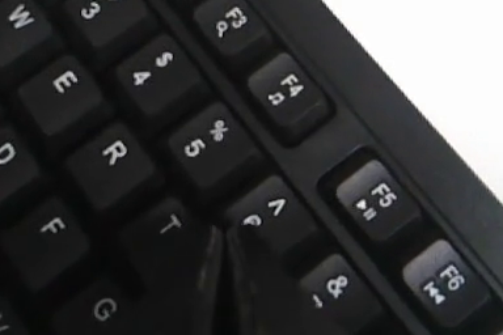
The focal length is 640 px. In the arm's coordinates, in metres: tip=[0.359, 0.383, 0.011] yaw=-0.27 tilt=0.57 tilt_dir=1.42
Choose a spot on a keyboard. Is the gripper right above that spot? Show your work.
Keyboard: at (63, 60)
Spot straight below the gripper: (224, 306)
Gap right in the picture ≈ -0.036 m
Gap up in the picture ≈ 0.050 m
Picture right, in the arm's axes = (cos(yaw), sin(yaw)) = (cos(-0.27), sin(-0.27)) = (0.964, -0.267)
Picture up, in the arm's axes = (-sin(yaw), cos(yaw)) = (0.267, 0.964)
Move = gap right × picture right + gap up × picture up = -0.036 × (0.964, -0.267) + 0.050 × (0.267, 0.964) = (-0.021, 0.058) m
Goal = tip + move = (0.359, 0.383) + (-0.021, 0.058) = (0.338, 0.441) m
Distance to move = √((-0.021)² + 0.058²) = 0.062 m
Lined up (within 0.02 m)? 0.062 ≥ 0.02, so no
